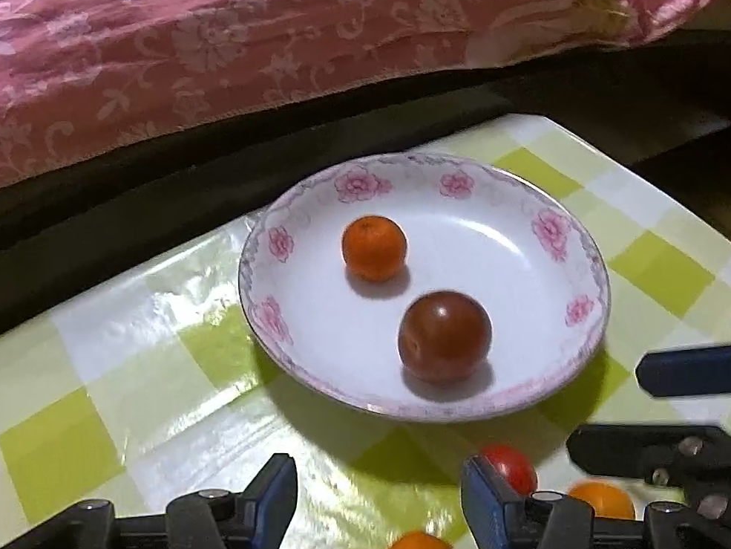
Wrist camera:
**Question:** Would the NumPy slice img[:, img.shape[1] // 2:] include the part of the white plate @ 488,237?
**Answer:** Yes.

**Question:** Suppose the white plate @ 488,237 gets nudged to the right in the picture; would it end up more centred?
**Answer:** No.

